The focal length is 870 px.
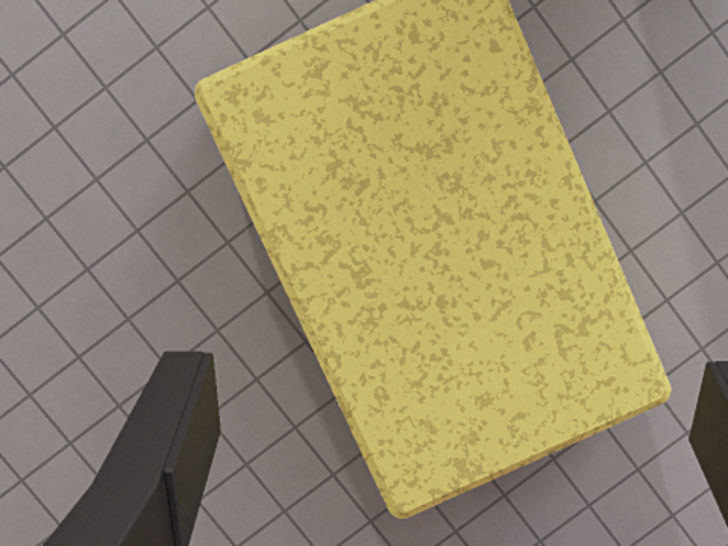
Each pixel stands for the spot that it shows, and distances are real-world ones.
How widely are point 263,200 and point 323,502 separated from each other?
76mm

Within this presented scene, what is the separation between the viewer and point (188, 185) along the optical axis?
0.20 metres

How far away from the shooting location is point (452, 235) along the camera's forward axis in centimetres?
17.0

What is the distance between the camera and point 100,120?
0.19 m

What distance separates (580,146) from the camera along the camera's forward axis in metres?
0.20

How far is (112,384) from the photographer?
200 millimetres

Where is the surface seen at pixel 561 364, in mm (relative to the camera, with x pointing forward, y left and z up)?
(173, -39, -18)

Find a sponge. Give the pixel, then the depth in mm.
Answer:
(434, 241), 170 mm

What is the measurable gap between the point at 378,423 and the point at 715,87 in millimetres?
106

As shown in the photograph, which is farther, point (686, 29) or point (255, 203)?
point (686, 29)

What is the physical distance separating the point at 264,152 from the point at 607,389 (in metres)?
0.08

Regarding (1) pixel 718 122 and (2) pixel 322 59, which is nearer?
(2) pixel 322 59

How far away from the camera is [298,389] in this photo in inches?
7.89

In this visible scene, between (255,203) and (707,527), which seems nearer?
(255,203)

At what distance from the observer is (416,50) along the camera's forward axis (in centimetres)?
16.6

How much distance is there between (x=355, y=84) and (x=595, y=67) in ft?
0.20

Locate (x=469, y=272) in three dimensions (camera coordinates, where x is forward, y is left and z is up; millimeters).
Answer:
(171, -21, 0)

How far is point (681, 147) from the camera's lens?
0.639 feet
